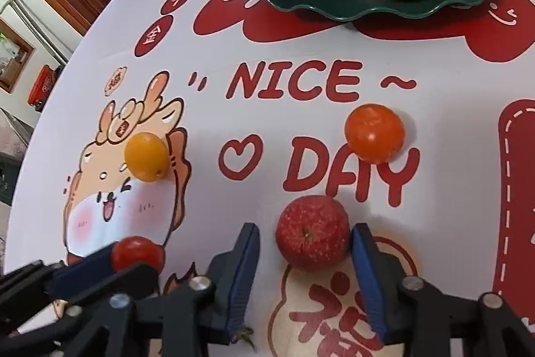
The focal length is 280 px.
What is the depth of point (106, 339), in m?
0.049
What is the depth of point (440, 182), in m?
0.126
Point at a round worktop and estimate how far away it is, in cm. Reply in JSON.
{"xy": [440, 64], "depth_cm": 14.9}
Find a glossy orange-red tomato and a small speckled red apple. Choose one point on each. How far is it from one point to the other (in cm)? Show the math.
Glossy orange-red tomato: at (374, 133), depth ≈ 12.2 cm
Small speckled red apple: at (313, 232), depth ≈ 10.7 cm
Offset in the image plane ≈ 4.9 cm
Depth offset = 12.2 − 10.7 = 1.5 cm
Straight-line distance = √(offset in the image plane² + depth offset²) = √(4.9² + 1.5²) = 5.1 cm
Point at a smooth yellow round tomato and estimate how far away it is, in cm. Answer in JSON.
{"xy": [146, 157], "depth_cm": 15.6}
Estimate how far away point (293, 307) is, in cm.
12.2
